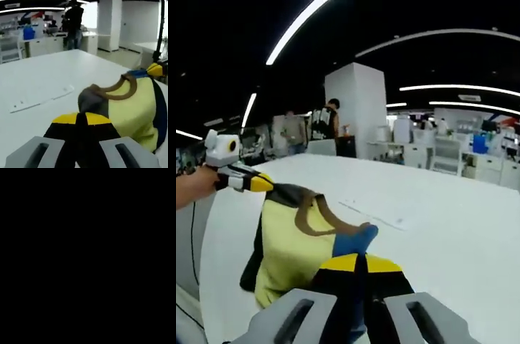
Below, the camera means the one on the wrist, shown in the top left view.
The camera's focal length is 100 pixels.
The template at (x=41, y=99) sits 39.3 centimetres from the camera.
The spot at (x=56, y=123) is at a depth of 9.3 centimetres.
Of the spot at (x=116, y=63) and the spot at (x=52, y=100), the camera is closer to the spot at (x=52, y=100).
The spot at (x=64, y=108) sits 36.3 centimetres from the camera.
